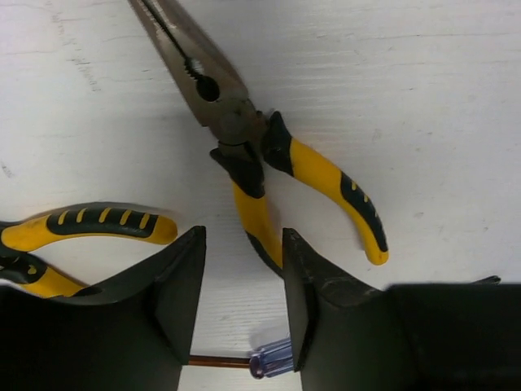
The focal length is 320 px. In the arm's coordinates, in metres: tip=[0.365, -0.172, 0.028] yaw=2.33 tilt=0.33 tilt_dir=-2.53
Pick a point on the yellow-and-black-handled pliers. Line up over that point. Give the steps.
Yellow-and-black-handled pliers: pixel (214, 91)
Spot straight below the gripper: (242, 230)
Gap right in the image ≈ -0.009 m
Gap up in the image ≈ 0.065 m
Image right, in the arm's axes = (cos(yaw), sin(yaw)) = (cos(2.33), sin(2.33)) = (-0.688, 0.725)
Image up, in the arm's axes = (-sin(yaw), cos(yaw)) = (-0.725, -0.688)
Move = gap right * image right + gap up * image up = -0.009 * (-0.688, 0.725) + 0.065 * (-0.725, -0.688) = (-0.041, -0.051) m
Target = tip + move = (0.365, -0.172) + (-0.041, -0.051) = (0.324, -0.223) m
Distance to move = sqrt((-0.041)^2 + (-0.051)^2) = 0.065 m
Lined up already (within 0.02 m)? 0.065 >= 0.02, so no
